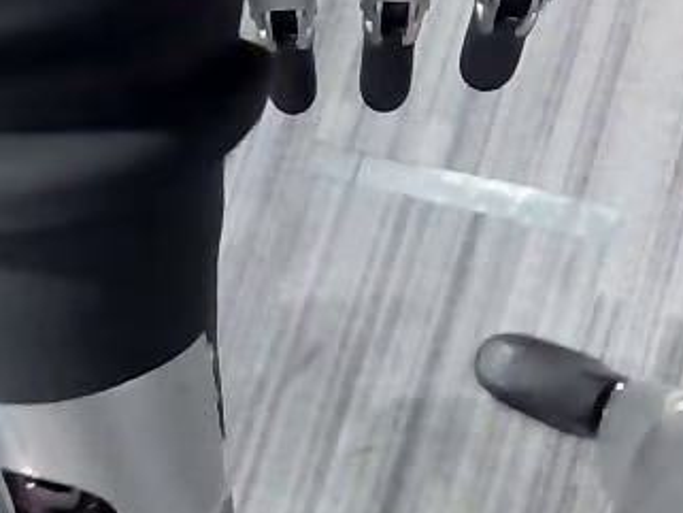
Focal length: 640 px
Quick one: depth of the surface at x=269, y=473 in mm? approx. 626 mm
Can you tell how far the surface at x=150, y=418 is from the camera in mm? approx. 61 mm
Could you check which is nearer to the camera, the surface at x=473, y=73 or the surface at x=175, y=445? the surface at x=175, y=445
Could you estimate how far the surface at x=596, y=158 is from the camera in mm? approx. 607 mm
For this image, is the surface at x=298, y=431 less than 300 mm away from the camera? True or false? false
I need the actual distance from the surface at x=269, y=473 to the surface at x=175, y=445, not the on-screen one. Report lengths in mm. approx. 596 mm
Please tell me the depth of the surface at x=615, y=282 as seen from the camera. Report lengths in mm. approx. 581 mm
